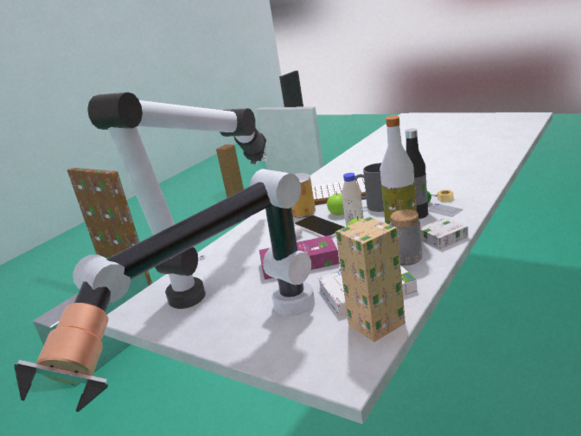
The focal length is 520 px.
The segment joining the bottle near [396, 173] and the card near [444, 209] has a length of 29 cm.
The card near [444, 209] has a depth from the camera of 137 cm.
Between the phone near [318, 226] and the box near [443, 233], the one closer to the camera is the box.
Along the camera's viewing axis, point [129, 223] is 267 cm out.
The bottle near [396, 173] has a depth from the camera of 115 cm.
The range from the camera to point [164, 203] is 105 cm.
